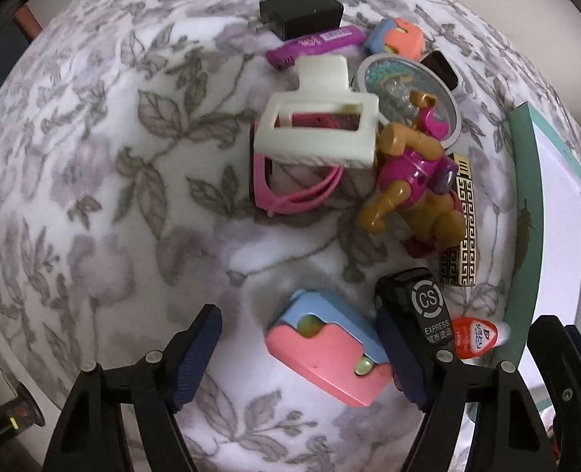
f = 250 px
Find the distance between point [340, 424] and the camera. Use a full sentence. The range from the camera to point [340, 424] is 4.7in.
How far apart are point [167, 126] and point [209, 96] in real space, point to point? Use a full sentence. In the real scene, point [167, 126] and point [209, 96] are separated by 1.3in, point to point.
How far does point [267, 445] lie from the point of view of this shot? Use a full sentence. The image puts point [267, 445] at a depth of 4.5in.
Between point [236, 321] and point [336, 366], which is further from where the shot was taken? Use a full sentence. Given point [336, 366] and point [236, 321], the farther one from the lens is point [236, 321].
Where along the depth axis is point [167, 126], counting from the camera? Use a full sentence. Seen from the camera, point [167, 126] lies at a depth of 5.1in.
